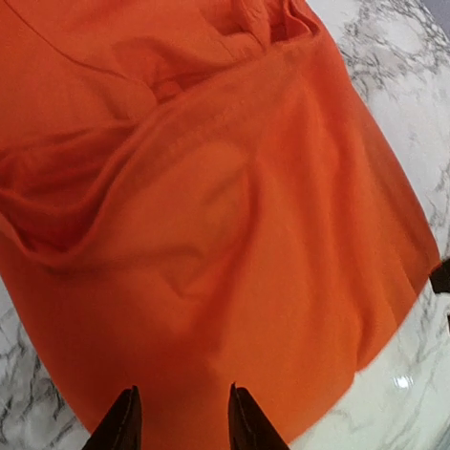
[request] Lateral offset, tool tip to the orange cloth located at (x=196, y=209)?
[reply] It's 0.4cm to the right.
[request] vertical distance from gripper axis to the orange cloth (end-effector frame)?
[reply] Moving 4.8cm up aligns it.
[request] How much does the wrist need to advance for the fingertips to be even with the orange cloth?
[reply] That'd be 4.6cm.
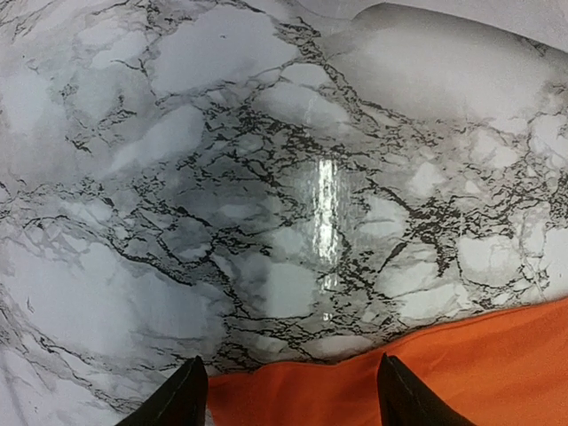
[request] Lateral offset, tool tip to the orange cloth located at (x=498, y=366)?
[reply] It's 10.0cm to the right.
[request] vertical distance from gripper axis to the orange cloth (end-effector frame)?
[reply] Moving 2.2cm down aligns it.
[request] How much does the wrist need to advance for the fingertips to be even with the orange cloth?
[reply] That'd be 0.7cm.
